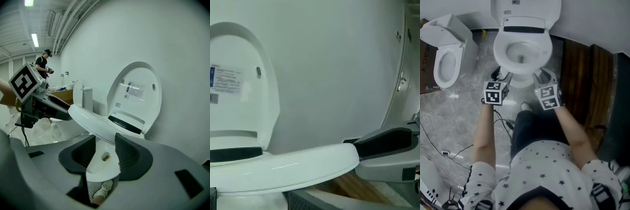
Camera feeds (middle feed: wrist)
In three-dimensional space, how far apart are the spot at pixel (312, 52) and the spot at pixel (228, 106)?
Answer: Approx. 583 millimetres.
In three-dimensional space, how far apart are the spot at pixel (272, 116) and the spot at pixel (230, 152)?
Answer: Approx. 235 millimetres.
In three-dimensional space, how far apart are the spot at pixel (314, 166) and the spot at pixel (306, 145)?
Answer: Approx. 920 millimetres.
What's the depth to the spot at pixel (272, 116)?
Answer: Approx. 532 millimetres.
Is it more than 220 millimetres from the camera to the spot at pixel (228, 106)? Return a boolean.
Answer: True
